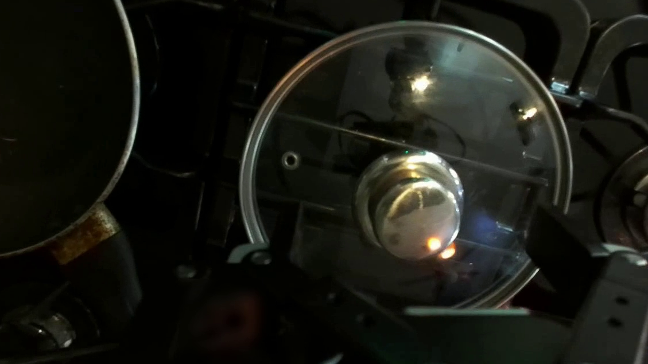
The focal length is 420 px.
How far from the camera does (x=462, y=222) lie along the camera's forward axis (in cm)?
26.0

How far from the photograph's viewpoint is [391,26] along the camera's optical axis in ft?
0.722

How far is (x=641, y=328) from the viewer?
0.269ft

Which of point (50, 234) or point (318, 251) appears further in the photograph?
point (318, 251)

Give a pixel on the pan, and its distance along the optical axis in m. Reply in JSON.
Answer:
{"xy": [38, 109], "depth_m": 0.246}

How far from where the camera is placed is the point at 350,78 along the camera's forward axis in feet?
0.766

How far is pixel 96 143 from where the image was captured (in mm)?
244

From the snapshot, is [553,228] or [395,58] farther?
[395,58]

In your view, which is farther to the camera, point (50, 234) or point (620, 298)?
point (50, 234)

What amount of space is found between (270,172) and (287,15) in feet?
0.343

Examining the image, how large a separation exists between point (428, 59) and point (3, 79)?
24.0cm

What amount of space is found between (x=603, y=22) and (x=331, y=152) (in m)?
0.192

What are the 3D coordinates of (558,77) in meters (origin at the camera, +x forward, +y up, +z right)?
(0.260, 0.066, 0.147)

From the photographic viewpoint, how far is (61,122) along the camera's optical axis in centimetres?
24.7

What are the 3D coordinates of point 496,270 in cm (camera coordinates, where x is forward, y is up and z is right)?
(26.8, -5.7, 11.1)

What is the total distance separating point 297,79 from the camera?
9.02 inches

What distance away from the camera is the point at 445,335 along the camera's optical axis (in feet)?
0.291

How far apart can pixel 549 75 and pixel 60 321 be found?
397 millimetres
